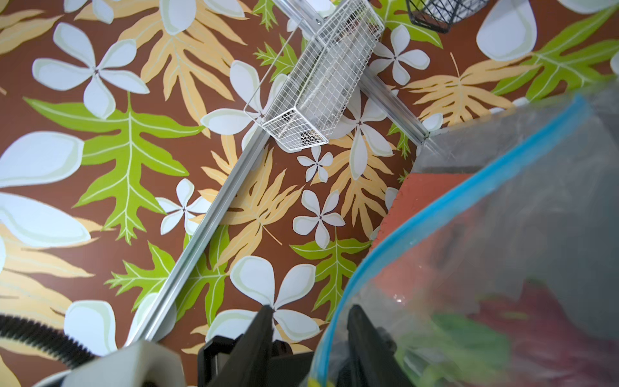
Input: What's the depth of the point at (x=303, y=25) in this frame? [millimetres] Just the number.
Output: 526
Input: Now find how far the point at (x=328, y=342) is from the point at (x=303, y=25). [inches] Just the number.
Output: 24.4
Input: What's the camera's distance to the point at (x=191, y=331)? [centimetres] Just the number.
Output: 42.6
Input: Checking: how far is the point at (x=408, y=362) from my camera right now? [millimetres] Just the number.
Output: 157
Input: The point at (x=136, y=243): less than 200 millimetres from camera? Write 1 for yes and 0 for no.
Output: 0
